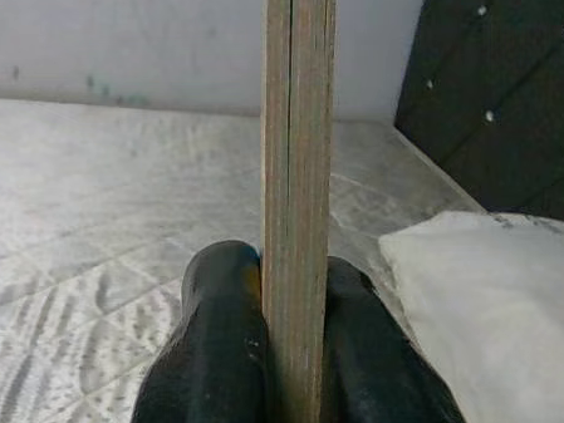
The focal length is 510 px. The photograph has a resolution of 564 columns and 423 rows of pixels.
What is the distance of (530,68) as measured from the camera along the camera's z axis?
3.187ft

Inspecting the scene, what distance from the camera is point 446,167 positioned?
1.208 meters

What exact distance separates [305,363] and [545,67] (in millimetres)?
1013

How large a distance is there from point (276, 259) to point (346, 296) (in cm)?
1.4

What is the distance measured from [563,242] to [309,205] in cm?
67.0

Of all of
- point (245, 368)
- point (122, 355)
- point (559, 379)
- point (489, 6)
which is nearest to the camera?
point (245, 368)

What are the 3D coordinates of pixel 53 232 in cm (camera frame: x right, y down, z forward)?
(-35.6, 3.3, 76.7)

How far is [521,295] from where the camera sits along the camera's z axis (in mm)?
556

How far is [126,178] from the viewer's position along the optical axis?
0.970 meters

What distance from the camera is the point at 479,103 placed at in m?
1.106

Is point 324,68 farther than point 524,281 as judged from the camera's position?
No

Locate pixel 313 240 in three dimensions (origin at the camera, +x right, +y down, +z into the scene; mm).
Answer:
(4, 4, 71)

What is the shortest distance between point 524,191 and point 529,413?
1.915ft

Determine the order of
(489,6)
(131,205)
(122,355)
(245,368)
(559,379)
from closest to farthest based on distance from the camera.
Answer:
1. (245,368)
2. (559,379)
3. (122,355)
4. (131,205)
5. (489,6)

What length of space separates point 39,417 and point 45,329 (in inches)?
5.19

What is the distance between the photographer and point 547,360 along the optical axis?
1.593ft

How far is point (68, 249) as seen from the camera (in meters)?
0.732

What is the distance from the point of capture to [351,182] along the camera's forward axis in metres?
1.105

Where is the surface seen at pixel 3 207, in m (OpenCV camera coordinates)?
(-0.461, -0.006, 0.811)

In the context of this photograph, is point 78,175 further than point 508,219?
Yes

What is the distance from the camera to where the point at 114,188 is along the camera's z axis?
92.6 cm

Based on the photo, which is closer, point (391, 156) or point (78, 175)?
point (78, 175)

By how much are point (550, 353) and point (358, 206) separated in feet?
1.811
